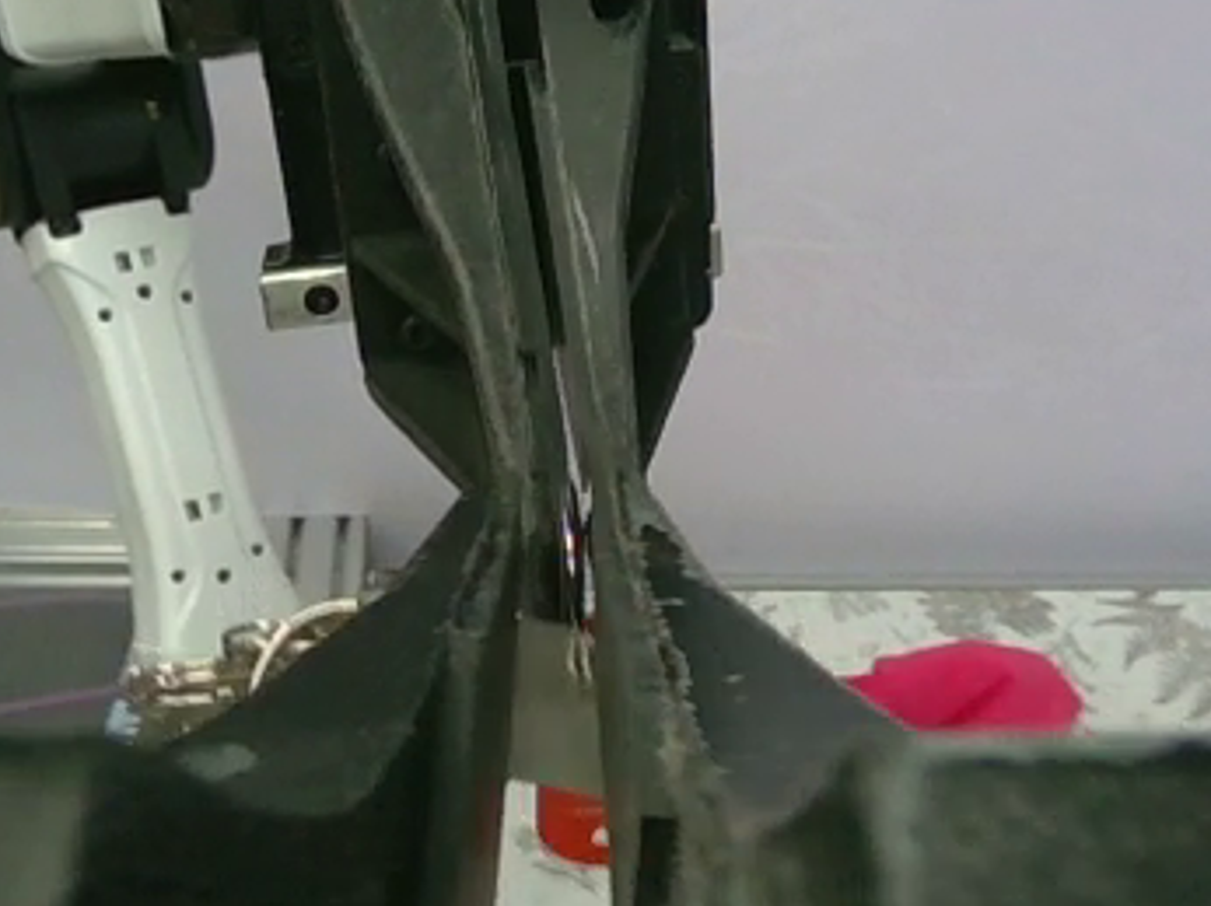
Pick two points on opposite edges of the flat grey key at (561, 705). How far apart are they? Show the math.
Physical size: about 1.9 cm
Edge pixels: (555, 785), (567, 628)
Size in the image = sqrt((567 - 555)^2 + (785 - 628)^2) = 157 px
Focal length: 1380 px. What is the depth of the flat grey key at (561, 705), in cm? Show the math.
Distance = focal length * physical size / size in the image = 1380 * 1.9 / 157 = 16.7 cm
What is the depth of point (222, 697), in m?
0.551
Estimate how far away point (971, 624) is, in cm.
86.5
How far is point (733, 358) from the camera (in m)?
0.884
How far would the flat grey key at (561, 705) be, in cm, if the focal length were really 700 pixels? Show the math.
Distance = focal length * physical size / size in the image = 700 * 1.9 / 157 = 8.5 cm
